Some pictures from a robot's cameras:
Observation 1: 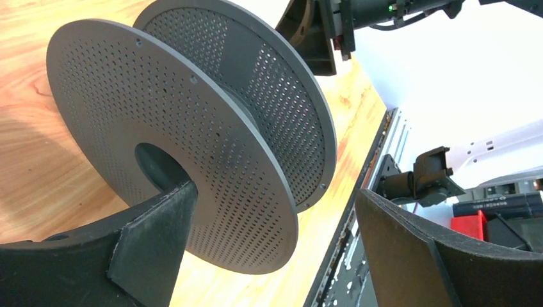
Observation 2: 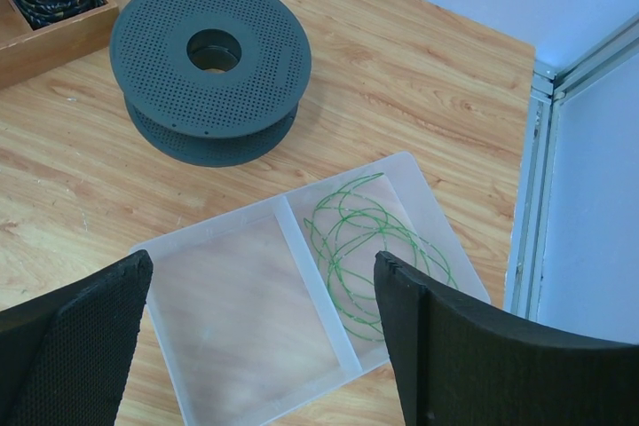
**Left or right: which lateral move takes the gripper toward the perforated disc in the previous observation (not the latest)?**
left

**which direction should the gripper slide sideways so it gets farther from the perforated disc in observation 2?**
right

